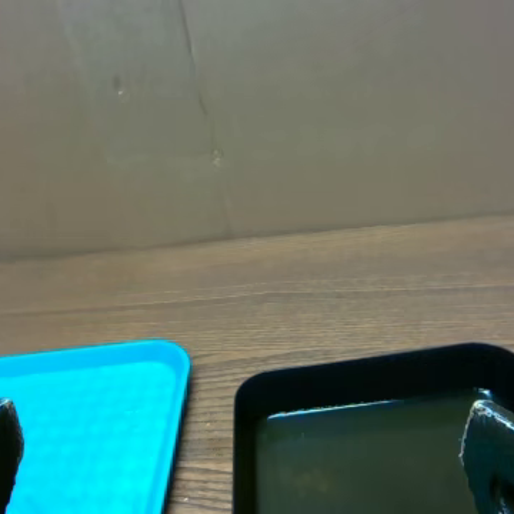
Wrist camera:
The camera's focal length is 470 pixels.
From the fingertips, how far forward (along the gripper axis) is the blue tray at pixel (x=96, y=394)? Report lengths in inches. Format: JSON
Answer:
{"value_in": 9.4}
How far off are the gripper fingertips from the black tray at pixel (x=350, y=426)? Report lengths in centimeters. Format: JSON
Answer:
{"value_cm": 24.9}
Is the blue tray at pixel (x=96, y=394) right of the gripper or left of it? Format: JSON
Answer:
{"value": "left"}
